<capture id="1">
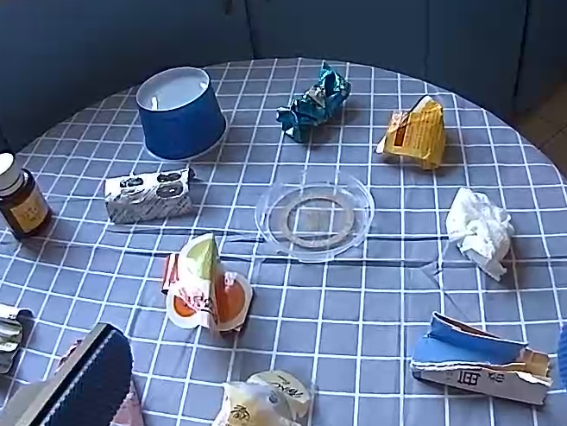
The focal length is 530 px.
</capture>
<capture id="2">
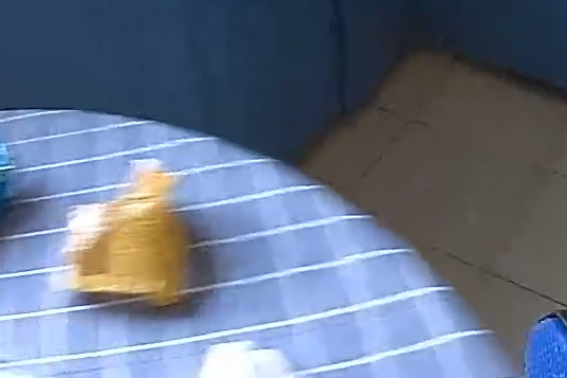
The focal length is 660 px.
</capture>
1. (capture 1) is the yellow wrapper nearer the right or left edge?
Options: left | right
right
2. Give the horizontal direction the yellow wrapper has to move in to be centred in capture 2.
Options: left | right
right
